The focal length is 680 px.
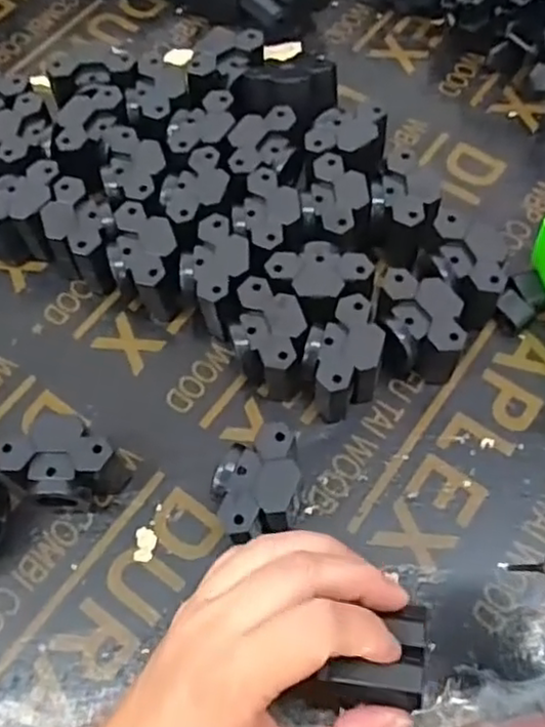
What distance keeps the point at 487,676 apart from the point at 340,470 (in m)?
0.121

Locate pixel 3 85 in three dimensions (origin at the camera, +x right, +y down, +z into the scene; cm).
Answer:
(-17.4, -18.0, 44.9)

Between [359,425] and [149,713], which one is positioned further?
[359,425]

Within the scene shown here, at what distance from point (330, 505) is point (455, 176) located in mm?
236

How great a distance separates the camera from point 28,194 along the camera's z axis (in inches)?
16.06

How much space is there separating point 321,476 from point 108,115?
10.42 inches

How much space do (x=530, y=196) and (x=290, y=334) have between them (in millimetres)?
201

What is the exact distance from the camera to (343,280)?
0.372 metres

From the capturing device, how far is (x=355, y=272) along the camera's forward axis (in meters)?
0.374

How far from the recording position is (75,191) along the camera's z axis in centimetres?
40.9

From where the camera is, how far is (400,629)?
0.264 meters

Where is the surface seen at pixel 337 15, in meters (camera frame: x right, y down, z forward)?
(0.050, -0.267, 0.535)

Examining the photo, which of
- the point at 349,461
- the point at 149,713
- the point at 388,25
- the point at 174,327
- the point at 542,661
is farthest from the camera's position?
the point at 388,25

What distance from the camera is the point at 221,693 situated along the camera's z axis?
23.3 cm

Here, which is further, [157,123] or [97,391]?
[157,123]

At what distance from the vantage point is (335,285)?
371 millimetres

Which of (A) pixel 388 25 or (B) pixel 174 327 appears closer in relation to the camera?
(B) pixel 174 327

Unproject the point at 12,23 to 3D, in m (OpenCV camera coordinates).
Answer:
(-0.203, -0.266, 0.545)

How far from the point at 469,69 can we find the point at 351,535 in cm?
35.1

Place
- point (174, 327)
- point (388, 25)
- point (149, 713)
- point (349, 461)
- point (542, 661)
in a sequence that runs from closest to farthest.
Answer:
point (149, 713)
point (542, 661)
point (349, 461)
point (174, 327)
point (388, 25)

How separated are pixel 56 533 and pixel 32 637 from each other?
52 mm

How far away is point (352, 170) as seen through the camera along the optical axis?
0.406m

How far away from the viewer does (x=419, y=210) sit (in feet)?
1.277
